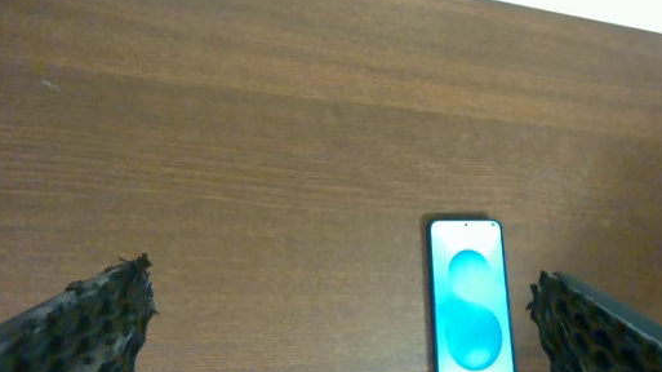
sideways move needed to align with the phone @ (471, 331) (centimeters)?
right by 10.8
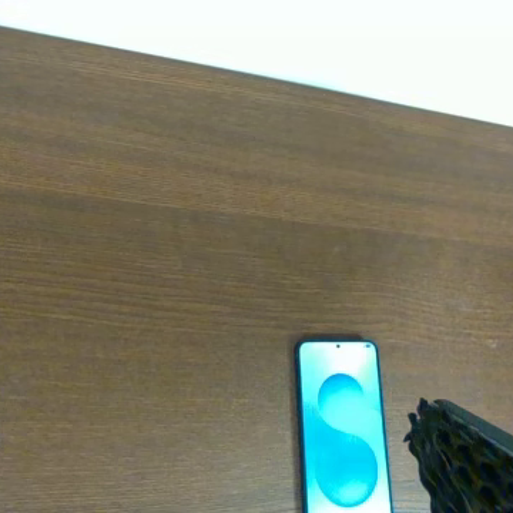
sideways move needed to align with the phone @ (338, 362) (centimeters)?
right by 10.8
